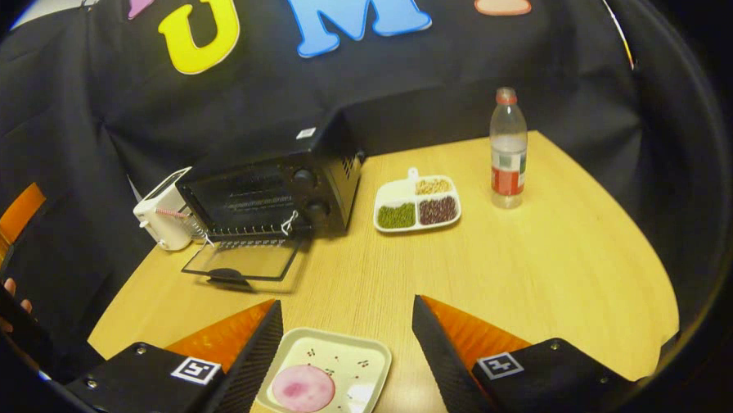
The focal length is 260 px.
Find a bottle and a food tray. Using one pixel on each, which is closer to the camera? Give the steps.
Bottle: pixel (506, 121), depth ≈ 31.1 cm
Food tray: pixel (397, 193), depth ≈ 50.9 cm
Compare the depths: 31.1 < 50.9
Answer: bottle
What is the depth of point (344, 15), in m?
0.469
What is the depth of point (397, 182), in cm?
54.5
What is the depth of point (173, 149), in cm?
75.3
